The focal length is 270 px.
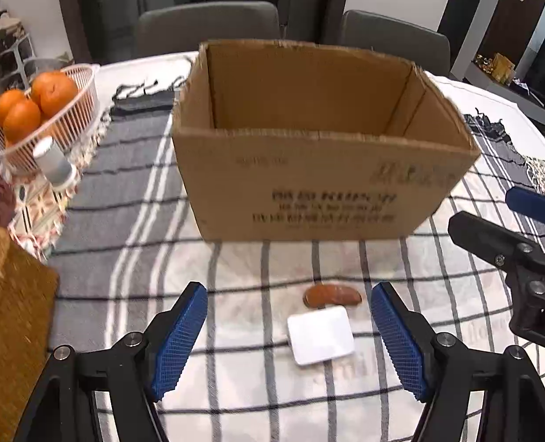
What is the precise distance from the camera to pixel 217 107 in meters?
0.289

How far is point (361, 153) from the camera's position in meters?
0.165

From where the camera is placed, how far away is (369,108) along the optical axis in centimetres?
29.2

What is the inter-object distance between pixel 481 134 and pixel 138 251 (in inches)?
25.78

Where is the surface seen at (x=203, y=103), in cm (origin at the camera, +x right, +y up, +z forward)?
(-6.6, 10.9, 23.0)

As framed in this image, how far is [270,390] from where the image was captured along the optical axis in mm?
203

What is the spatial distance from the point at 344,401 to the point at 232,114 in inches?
12.82

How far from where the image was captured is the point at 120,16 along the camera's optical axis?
1.024 meters

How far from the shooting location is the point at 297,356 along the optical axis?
0.659 ft

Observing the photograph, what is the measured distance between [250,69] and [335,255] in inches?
8.50

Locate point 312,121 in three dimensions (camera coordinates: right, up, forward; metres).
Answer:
(0.048, 0.122, 0.312)

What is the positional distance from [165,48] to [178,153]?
1.828ft

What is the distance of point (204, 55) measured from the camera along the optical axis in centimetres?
21.3

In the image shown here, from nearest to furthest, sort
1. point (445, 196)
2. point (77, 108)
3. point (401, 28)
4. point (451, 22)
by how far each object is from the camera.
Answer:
point (445, 196) < point (77, 108) < point (401, 28) < point (451, 22)

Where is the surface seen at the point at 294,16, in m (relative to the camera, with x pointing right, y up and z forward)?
(0.110, 1.213, 1.257)

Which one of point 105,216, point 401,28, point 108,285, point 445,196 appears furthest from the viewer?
point 401,28

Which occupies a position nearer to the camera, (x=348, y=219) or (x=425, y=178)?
(x=425, y=178)

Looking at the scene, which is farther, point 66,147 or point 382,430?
point 66,147

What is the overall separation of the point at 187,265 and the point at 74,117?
31.8 cm

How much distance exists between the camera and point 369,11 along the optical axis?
1.024 metres

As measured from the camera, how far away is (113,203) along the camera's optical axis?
295 mm

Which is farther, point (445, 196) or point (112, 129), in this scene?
point (112, 129)

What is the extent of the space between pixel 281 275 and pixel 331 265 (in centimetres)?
5.2
